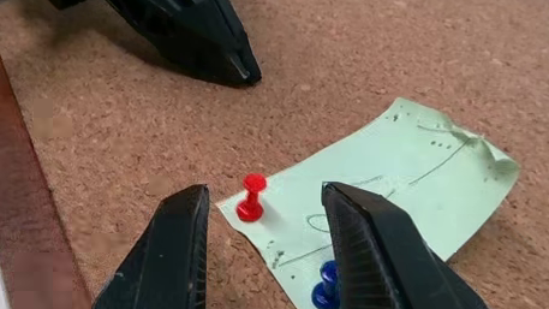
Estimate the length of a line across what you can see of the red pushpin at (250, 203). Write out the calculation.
Actual span ≈ 1.4 cm
Endpoints: (247, 222), (255, 173)
Apparent span = √((255 − 247)² + (222 − 173)²) = 50 px
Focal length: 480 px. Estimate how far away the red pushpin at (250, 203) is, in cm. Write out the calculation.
Depth = focal length × actual span / apparent span = 480 × 1.4 / 50 = 13.4 cm
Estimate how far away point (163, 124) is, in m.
0.160
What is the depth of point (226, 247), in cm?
12.7
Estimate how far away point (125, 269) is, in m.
0.072
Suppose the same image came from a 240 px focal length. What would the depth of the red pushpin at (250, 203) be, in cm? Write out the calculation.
Depth = focal length × actual span / apparent span = 240 × 1.4 / 50 = 6.7 cm
